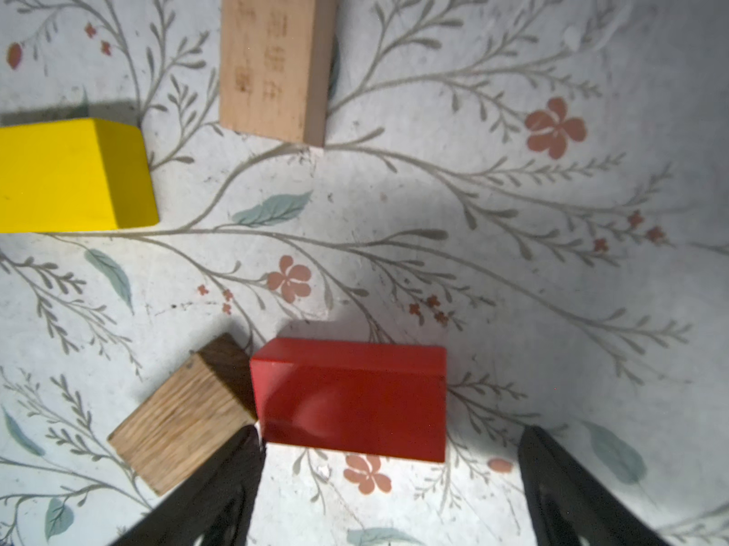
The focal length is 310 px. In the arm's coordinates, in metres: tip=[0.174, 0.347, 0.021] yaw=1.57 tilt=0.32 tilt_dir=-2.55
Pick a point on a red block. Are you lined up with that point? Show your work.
Red block: pixel (341, 395)
Where the gripper would land: (395, 442)
Offset right in the picture ~ -0.016 m
Offset up in the picture ~ 0.016 m
Picture right, in the arm's axes = (cos(yaw), sin(yaw)) = (cos(1.57), sin(1.57)) = (0.001, 1.000)
Picture up, in the arm's axes = (-sin(yaw), cos(yaw)) = (-1.000, 0.001)
Move = offset right * picture right + offset up * picture up = -0.016 * (0.001, 1.000) + 0.016 * (-1.000, 0.001) = (-0.016, -0.016) m
Goal = tip + move = (0.174, 0.347) + (-0.016, -0.016) = (0.158, 0.331) m
Length of the move = sqrt((-0.016)**2 + (-0.016)**2) = 0.023 m
Lined up (within 0.02 m)? 0.023 >= 0.02, so no
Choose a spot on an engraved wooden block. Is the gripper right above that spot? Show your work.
Engraved wooden block: pixel (278, 35)
Where the gripper would land: (395, 442)
Offset right in the picture ~ -0.029 m
Offset up in the picture ~ 0.105 m
Picture right, in the arm's axes = (cos(yaw), sin(yaw)) = (cos(1.57), sin(1.57)) = (0.001, 1.000)
Picture up, in the arm's axes = (-sin(yaw), cos(yaw)) = (-1.000, 0.001)
Move = offset right * picture right + offset up * picture up = -0.029 * (0.001, 1.000) + 0.105 * (-1.000, 0.001) = (-0.105, -0.029) m
Goal = tip + move = (0.174, 0.347) + (-0.105, -0.029) = (0.069, 0.318) m
Length of the move = sqrt((-0.105)**2 + (-0.029)**2) = 0.109 m
Lined up (within 0.02 m)? 0.109 >= 0.02, so no
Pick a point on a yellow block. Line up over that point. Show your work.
Yellow block: pixel (59, 175)
Where the gripper would land: (395, 442)
Offset right in the picture ~ -0.102 m
Offset up in the picture ~ 0.075 m
Picture right, in the arm's axes = (cos(yaw), sin(yaw)) = (cos(1.57), sin(1.57)) = (0.001, 1.000)
Picture up, in the arm's axes = (-sin(yaw), cos(yaw)) = (-1.000, 0.001)
Move = offset right * picture right + offset up * picture up = -0.102 * (0.001, 1.000) + 0.075 * (-1.000, 0.001) = (-0.075, -0.102) m
Goal = tip + move = (0.174, 0.347) + (-0.075, -0.102) = (0.099, 0.245) m
Length of the move = sqrt((-0.075)**2 + (-0.102)**2) = 0.127 m
Lined up before moving (within 0.02 m)? 0.127 >= 0.02, so no
